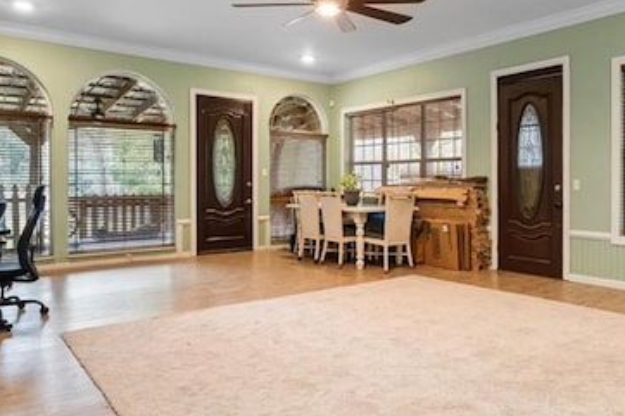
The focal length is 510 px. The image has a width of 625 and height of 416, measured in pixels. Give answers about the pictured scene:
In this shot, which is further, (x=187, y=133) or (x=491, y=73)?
(x=187, y=133)

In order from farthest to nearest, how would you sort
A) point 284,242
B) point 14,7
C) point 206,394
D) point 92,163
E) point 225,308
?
point 284,242, point 92,163, point 14,7, point 225,308, point 206,394

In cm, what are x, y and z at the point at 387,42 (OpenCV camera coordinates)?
(97, -210, 636)

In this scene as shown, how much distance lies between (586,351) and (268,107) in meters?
6.13

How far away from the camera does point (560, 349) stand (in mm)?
2913

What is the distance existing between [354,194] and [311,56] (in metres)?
2.21

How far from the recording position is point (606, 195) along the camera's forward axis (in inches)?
183

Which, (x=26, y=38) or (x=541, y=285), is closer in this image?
(x=541, y=285)

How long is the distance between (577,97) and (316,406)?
165 inches

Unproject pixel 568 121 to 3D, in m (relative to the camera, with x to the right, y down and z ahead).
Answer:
(2.67, -0.90, 4.94)

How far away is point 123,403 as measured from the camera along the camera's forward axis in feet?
8.50

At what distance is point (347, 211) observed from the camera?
6.17 m

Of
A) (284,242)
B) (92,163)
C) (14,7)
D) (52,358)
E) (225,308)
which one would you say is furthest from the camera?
(284,242)

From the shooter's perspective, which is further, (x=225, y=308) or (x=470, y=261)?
(x=470, y=261)

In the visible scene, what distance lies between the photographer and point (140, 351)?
131 inches

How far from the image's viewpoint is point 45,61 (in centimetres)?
654

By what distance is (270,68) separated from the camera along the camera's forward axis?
7891 mm

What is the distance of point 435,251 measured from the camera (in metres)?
6.12

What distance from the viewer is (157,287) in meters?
5.32

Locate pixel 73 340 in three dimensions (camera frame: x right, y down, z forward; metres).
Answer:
(-1.49, 0.85, 3.61)

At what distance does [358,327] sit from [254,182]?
4650 millimetres

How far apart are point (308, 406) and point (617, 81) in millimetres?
4198

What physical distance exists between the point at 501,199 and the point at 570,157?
1.00m
